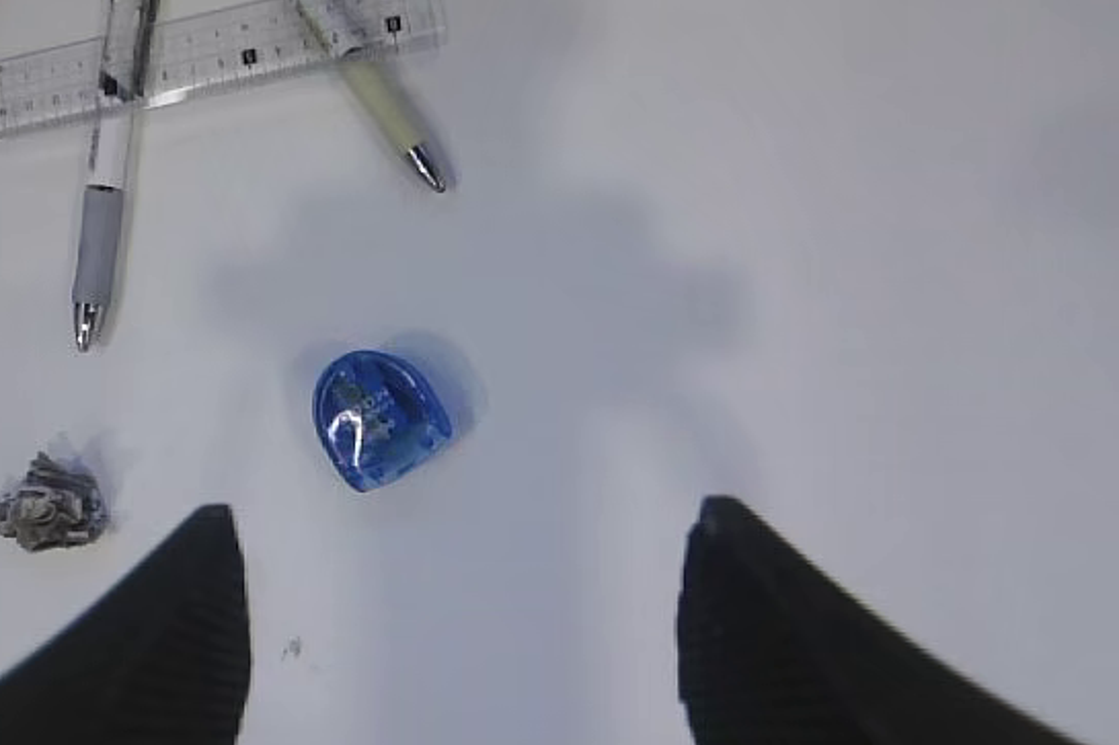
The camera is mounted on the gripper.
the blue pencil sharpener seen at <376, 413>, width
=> Looks like 3.8 cm.
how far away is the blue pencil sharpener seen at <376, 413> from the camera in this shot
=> About 30.5 cm.
